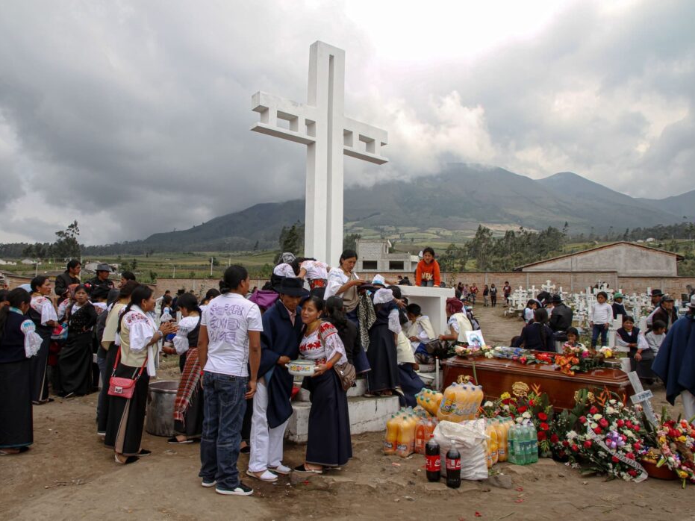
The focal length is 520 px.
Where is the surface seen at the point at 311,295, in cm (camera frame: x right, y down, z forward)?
(-37, 35, 531)

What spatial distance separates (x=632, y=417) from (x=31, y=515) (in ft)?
18.0

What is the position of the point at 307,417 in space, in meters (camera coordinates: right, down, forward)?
(-0.44, 1.72, 5.70)

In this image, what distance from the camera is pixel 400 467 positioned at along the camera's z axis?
5117 millimetres

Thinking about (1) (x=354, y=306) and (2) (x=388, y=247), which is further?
(2) (x=388, y=247)

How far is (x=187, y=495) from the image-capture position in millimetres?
4152

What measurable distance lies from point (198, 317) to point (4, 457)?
7.56 ft

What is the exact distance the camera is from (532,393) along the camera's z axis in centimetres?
620

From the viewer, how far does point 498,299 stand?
90.5ft

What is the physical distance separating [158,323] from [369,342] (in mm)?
10843

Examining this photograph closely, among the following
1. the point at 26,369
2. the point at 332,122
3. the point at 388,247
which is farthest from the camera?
the point at 388,247

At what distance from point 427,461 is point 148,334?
2.93m

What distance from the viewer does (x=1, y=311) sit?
520 cm

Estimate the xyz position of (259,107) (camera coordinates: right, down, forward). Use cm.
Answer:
(-138, -240, 818)

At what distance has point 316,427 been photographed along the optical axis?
4803 millimetres

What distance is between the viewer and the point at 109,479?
4514mm

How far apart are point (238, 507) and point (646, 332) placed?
8.21 m

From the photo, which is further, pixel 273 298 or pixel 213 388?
pixel 273 298

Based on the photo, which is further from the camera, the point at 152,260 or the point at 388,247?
the point at 152,260

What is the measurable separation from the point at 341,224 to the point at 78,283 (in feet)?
14.4

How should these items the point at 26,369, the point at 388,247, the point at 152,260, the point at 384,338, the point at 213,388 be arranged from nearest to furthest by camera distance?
the point at 213,388
the point at 26,369
the point at 384,338
the point at 388,247
the point at 152,260

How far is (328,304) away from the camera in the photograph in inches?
204

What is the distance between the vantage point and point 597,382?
5.89m
